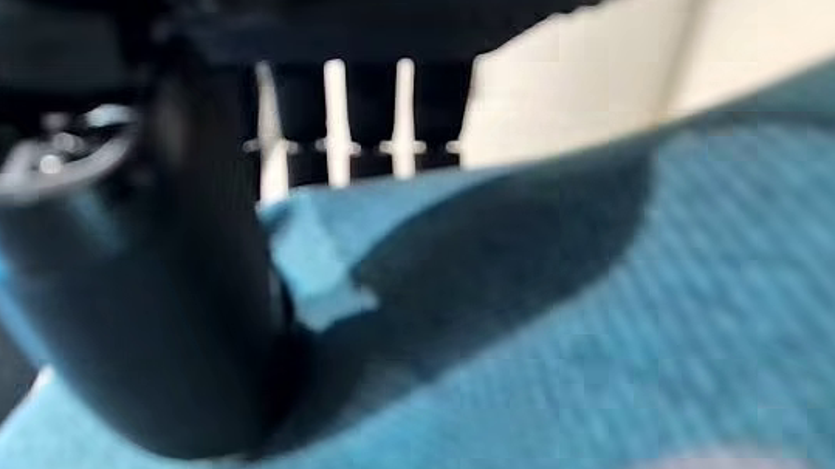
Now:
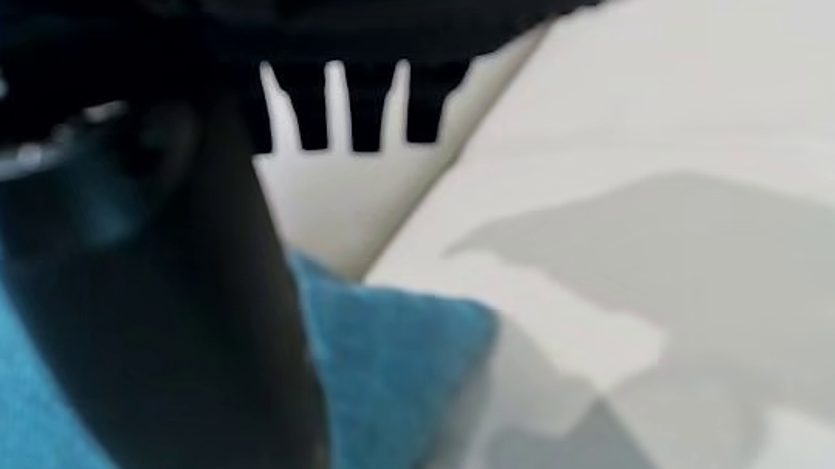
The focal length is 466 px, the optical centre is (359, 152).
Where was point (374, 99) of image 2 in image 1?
on the gripper
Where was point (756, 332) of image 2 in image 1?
out of view
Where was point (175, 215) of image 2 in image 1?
on the gripper
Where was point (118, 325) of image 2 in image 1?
on the gripper
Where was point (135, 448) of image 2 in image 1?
on the gripper
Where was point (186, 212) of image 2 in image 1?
on the gripper
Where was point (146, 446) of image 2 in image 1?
on the gripper
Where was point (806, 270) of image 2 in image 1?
out of view
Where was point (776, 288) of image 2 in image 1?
out of view
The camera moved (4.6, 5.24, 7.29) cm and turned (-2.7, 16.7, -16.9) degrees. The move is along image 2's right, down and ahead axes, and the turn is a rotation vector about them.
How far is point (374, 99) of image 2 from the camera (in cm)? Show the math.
Match in image 1: it moves with the camera, so can't triangulate
Depth by eye ≈ 10.2 cm
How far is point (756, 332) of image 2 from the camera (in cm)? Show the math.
Match in image 1: out of view, so can't triangulate
Depth by eye ≈ 16.1 cm
